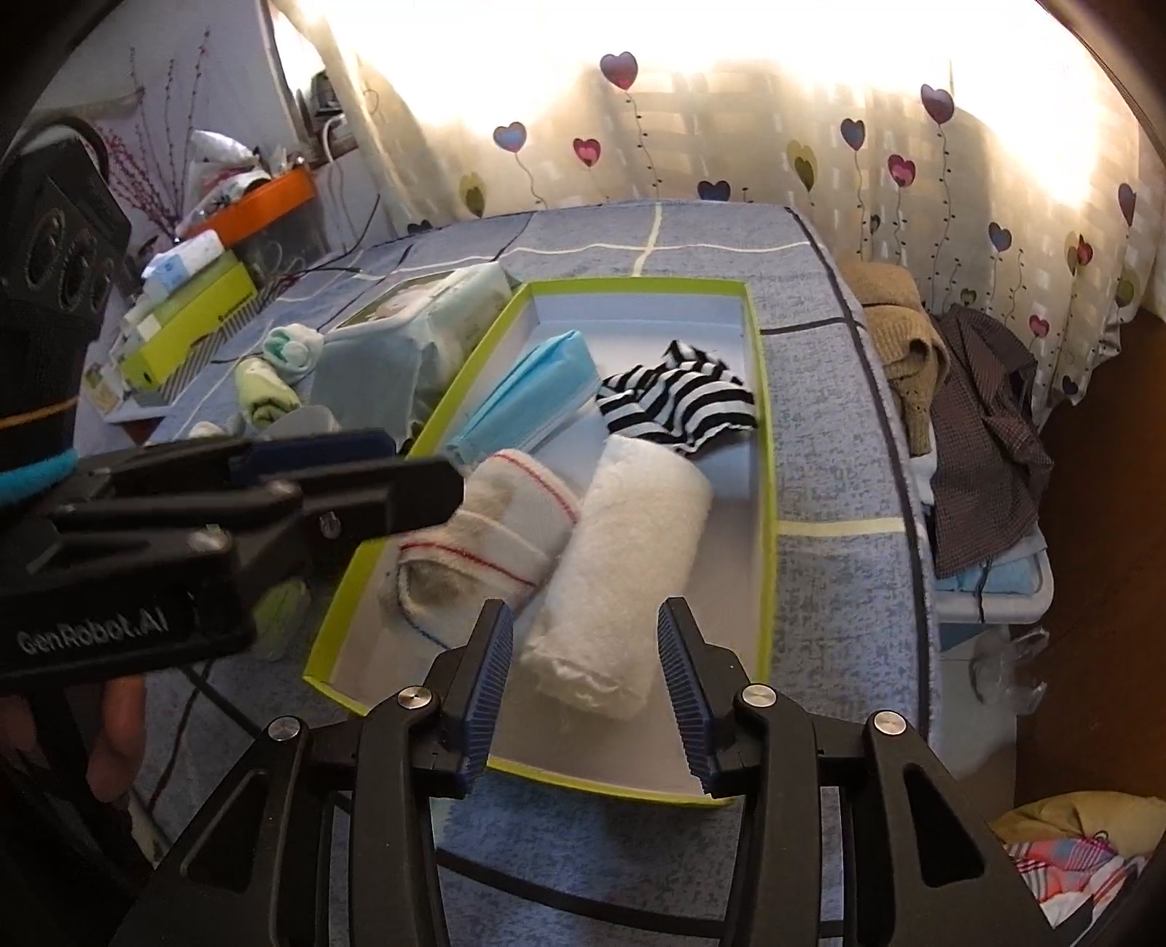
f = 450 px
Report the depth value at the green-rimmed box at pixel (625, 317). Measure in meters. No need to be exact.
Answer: About 0.29 meters.
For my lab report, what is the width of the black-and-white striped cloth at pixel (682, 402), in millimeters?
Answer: About 65 millimeters.
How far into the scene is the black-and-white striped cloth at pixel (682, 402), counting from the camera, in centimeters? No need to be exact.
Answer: About 19 centimeters.
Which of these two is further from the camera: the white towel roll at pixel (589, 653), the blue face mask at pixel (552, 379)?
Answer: The blue face mask.
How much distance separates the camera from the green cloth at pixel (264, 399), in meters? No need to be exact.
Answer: About 0.25 meters.
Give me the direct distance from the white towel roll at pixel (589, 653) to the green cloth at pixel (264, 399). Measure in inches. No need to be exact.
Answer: About 11 inches.
